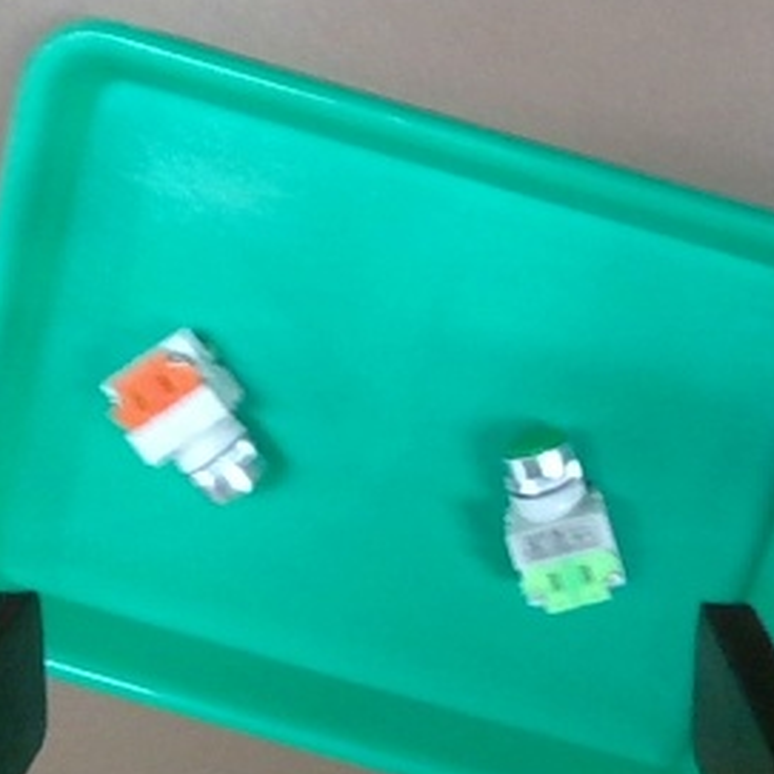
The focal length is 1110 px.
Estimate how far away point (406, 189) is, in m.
0.420
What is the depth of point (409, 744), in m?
0.439
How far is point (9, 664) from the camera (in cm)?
13.9
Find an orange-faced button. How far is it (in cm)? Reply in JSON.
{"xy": [184, 406], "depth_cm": 40.7}
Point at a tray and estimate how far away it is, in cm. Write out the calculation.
Location: (372, 269)
Edges: (319, 751), (496, 136)
Apparent size = √((496 − 319)² + (751 − 136)²) = 640 px
Physical size ≈ 25.0 cm
Depth = focal length × physical size ÷ apparent size = 1110 × 25.0 ÷ 640 = 43.4 cm
